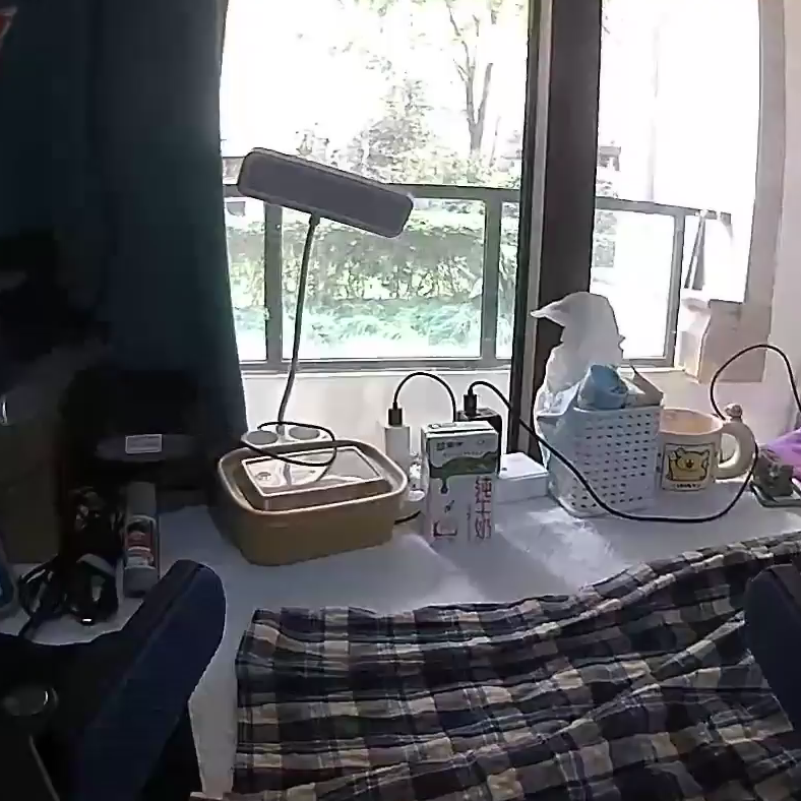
I want to know how far the tan container @ (318, 529) is from the camera. Round it. -> 20 inches
The tan container @ (318, 529) from the white basket @ (612, 446), distance? Round it. -> 12 inches
would the milk carton @ (459, 450) be more than 3 inches across
True or false? -> false
How far is the milk carton @ (459, 450) from me, looking through this camera? Round it. -> 22 inches
